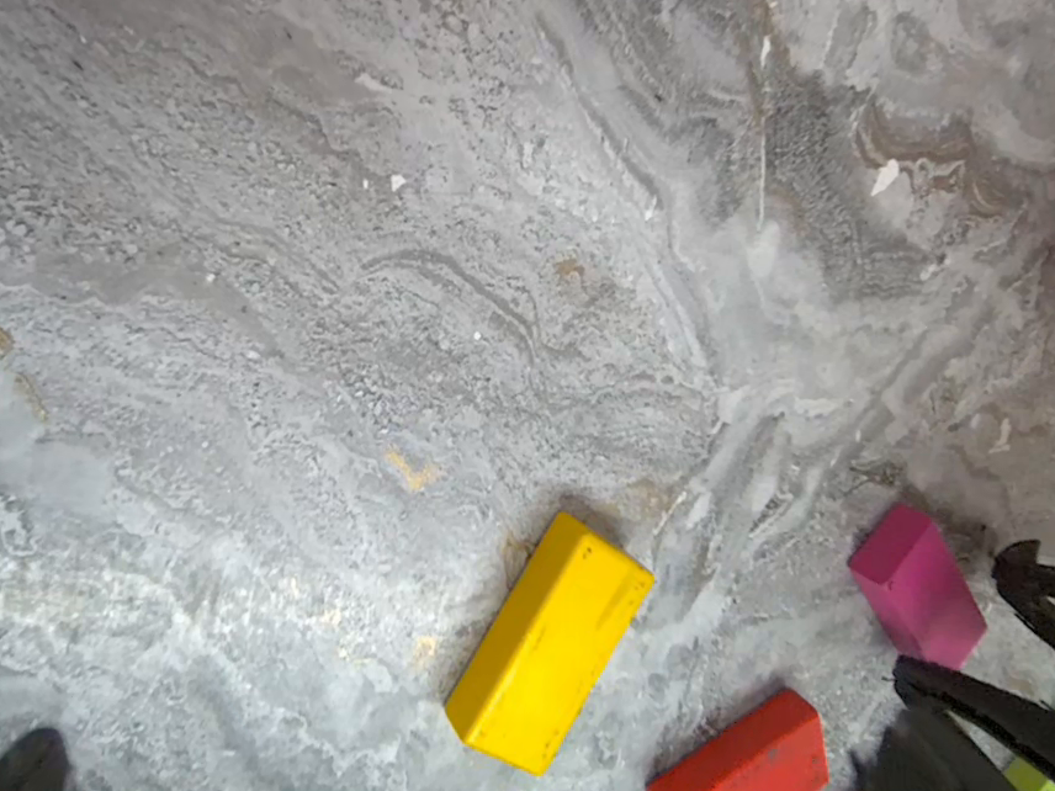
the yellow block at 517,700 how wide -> 0.032m, roughly.
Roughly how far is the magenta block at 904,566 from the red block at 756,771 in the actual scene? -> ~0.077m
